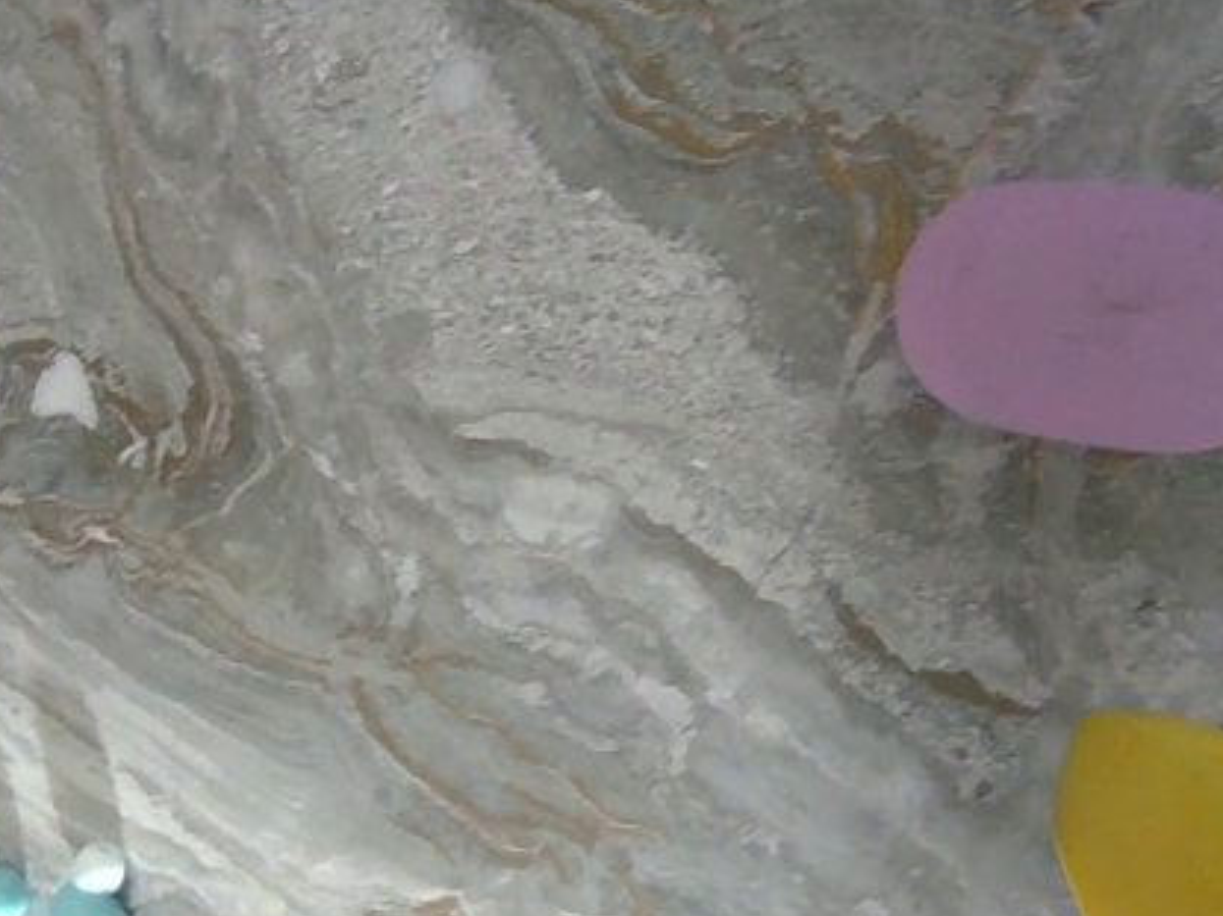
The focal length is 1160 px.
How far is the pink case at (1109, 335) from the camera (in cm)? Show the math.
Physical size ≈ 4.1 cm
Edges: (1100, 447), (1122, 183)
Size in pixels = √((1122 − 1100)² + (447 − 183)²) = 265 px
Distance = focal length × physical size / size in pixels = 1160 × 4.1 / 265 = 17.9 cm
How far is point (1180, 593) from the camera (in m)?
0.19
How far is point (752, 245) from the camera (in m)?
0.22
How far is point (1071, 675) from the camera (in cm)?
19.6
